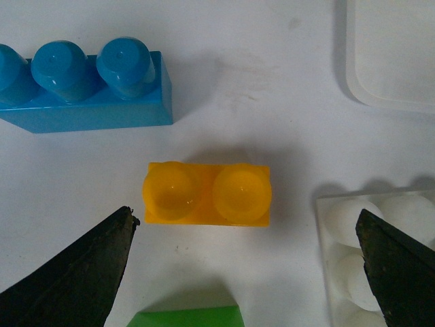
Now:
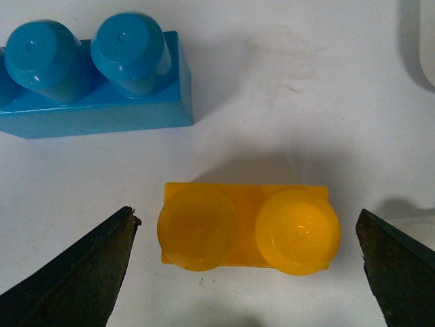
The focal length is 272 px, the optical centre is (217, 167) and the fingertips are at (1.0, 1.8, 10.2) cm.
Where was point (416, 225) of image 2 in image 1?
[343, 202]
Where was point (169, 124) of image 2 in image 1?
[153, 122]
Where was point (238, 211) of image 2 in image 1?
[202, 181]
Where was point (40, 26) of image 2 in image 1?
[60, 45]
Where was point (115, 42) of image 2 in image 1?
[115, 58]
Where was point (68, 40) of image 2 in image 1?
[79, 55]
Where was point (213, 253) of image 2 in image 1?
[181, 206]
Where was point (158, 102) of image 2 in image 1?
[145, 103]
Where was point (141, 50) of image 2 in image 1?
[133, 65]
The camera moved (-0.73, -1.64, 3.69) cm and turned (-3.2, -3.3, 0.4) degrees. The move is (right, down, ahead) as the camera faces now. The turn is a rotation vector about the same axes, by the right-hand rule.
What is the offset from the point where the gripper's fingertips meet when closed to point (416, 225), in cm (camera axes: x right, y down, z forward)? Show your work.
Same point in image 1: (343, 202)
Lens distortion: small
With the camera's turn undone = (343, 202) rotated by (3.2, 3.3, -0.4) degrees = (362, 186)
Shift in x = 362 - 416 = -54 px
Pixels from centre = 362 - 217 = 145 px
Depth = (focal length · move right - pixels from centre · move ahead) / shift = (272 · (-0.73) - 145 · 3.69) / (-54) = (-198.56 - 535.05) / (-54) = -733.61 / (-54) = 13.6 cm
Right of the camera ≈ 10.1 cm
Down from the camera ≈ 3.0 cm
Offset = (right, down, depth) - fingertips = (10.1, 3.0, 13.6) - (1.0, 1.8, 10.2) = (9.1, 1.2, 3.4) cm
Between the fingers? no
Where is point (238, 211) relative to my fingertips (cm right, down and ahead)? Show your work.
Same point in image 1: (202, 181)
Lens distortion: small
With the camera's turn undone = (202, 181) rotated by (3.2, 3.3, -0.4) degrees = (218, 166)
Shift in y = 166 - 211 = -45 px
Pixels from centre = 166 - 167 = -1 px
Depth = (focal length · move down - pixels from centre · move ahead) / shift = (272 · (-1.64) - (-1) · 3.69) / (-45) = (-446.08 - (-3.69)) / (-45) = -442.39 / (-45) = 9.8 cm
Right of the camera = (x - centre x) · depth / focal length = (238 - 217) · 9.8 / 272 = 0.8 cm
Down from the camera = (y - centre y) · depth / focal length = (211 - 167) · 9.8 / 272 = 1.6 cm
Offset = (right, down, depth) - fingertips = (0.8, 1.6, 9.8) - (1.0, 1.8, 10.2) = (-0.2, -0.2, -0.4) cm
Between the fingers? yes
